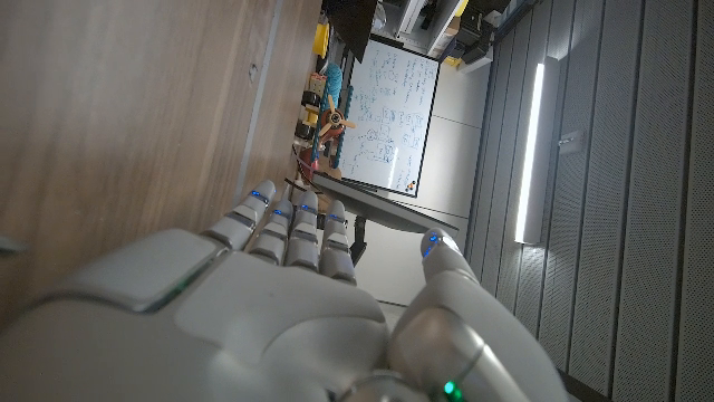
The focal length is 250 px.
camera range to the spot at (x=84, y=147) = 0.3 ft
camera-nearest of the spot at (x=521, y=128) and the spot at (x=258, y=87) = the spot at (x=258, y=87)
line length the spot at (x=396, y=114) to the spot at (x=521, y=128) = 3.3 ft
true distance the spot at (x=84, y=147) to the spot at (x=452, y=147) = 8.8 ft
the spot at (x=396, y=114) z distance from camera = 7.1 ft
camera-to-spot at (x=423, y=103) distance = 7.2 ft
